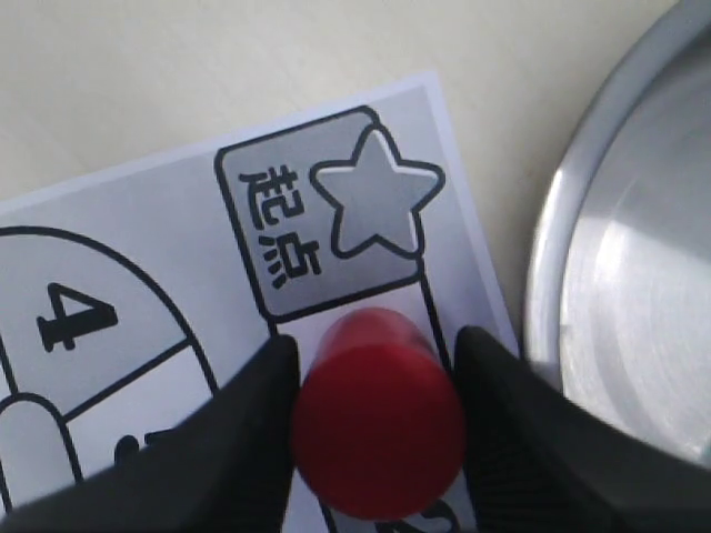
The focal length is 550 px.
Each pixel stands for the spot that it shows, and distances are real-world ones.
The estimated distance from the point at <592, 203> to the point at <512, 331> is 4.1 cm.
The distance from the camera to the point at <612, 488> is 5.9 cm.
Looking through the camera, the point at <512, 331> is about 15.5 cm away.
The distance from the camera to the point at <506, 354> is 10.1 cm.
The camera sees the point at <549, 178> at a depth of 15.6 cm.
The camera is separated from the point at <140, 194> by 15.8 cm.
